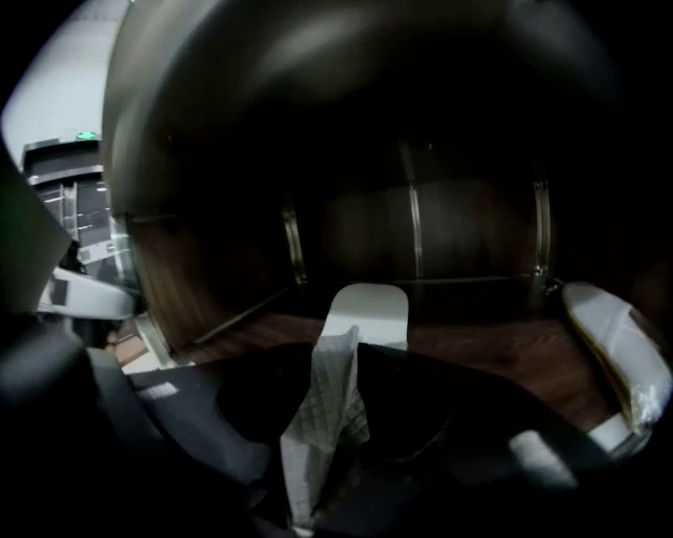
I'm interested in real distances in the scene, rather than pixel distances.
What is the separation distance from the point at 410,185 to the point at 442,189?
0.241 feet

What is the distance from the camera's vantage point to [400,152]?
0.307 meters

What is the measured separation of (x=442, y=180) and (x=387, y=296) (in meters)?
0.297

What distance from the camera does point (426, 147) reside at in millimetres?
281

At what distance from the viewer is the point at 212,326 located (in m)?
0.256

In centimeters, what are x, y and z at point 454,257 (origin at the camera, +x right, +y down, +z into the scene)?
(28.6, -2.1, 32.5)

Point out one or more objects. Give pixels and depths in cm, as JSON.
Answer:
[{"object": "white slipper", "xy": [364, 310], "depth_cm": 20.9}]

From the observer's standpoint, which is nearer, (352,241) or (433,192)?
(433,192)

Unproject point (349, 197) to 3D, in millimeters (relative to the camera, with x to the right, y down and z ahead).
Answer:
(40, -179, 388)

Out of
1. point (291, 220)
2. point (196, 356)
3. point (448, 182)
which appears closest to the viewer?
point (196, 356)

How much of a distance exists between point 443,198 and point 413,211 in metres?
0.076

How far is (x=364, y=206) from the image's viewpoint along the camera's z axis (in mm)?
380

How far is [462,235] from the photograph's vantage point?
12.04 inches

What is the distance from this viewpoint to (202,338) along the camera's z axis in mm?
228

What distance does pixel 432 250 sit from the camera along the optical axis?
34.3 centimetres

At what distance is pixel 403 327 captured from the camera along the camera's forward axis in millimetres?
172

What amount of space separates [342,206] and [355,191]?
0.170ft

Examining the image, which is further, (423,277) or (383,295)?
(423,277)
